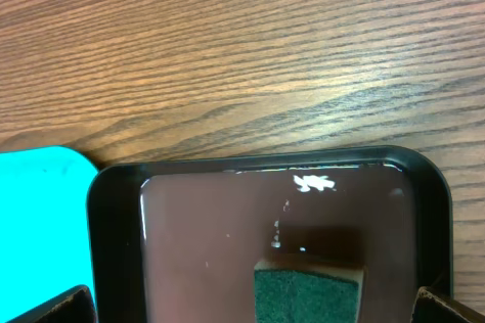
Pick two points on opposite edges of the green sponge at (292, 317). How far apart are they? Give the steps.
Actual size ≈ 5.1 cm
Edges: (256, 316), (356, 320)
Size in the image = sqrt((356 - 256)^2 + (320 - 316)^2) = 100 px
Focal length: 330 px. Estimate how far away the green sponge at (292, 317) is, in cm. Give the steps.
Distance = focal length * actual size / size in the image = 330 * 5.1 / 100 = 16.8 cm
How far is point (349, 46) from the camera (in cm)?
18.1
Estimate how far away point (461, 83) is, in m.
0.166
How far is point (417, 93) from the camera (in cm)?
17.3
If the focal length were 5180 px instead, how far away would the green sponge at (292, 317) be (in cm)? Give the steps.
Distance = focal length * actual size / size in the image = 5180 * 5.1 / 100 = 264.2 cm
